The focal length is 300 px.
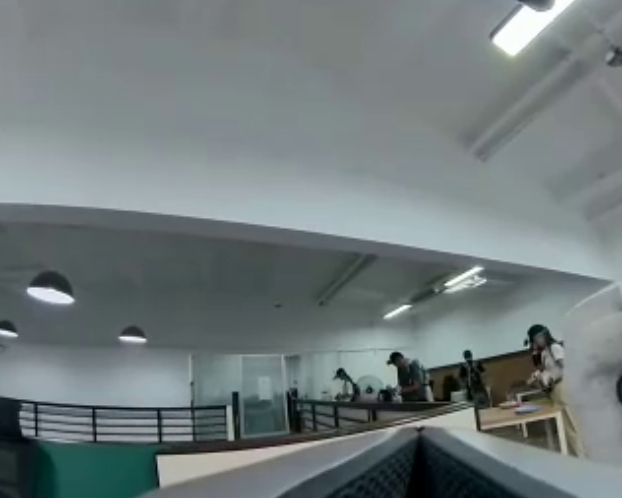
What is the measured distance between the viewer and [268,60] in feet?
8.243

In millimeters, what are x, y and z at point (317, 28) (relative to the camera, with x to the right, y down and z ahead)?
(-65, -1772, 2242)

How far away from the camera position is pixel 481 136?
2710 millimetres

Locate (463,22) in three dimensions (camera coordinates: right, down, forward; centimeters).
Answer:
(104.4, -189.8, 192.7)

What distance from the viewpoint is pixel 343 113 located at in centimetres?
248.0

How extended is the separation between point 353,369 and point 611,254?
4946 mm

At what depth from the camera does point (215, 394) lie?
5774 mm

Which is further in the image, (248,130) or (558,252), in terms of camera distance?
(558,252)

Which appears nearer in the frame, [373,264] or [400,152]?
[400,152]

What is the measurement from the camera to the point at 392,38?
220.5 cm

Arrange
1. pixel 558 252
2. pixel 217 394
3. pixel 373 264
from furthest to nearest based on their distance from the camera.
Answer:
pixel 217 394, pixel 373 264, pixel 558 252

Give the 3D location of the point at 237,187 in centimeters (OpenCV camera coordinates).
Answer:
(-45.5, -37.0, 192.0)

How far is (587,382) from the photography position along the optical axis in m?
0.132

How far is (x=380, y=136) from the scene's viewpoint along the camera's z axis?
8.170 feet

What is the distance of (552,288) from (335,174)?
433.1 cm

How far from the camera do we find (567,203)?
10.110ft

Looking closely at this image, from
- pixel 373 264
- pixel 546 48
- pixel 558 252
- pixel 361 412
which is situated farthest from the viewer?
pixel 373 264

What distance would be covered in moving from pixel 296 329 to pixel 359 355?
1.339 m

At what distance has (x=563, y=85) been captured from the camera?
1.896 metres

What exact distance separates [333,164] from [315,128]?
0.346m

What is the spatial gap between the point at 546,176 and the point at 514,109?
1.328 metres

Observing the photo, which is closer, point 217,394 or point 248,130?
point 248,130

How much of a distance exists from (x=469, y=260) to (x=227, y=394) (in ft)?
17.964
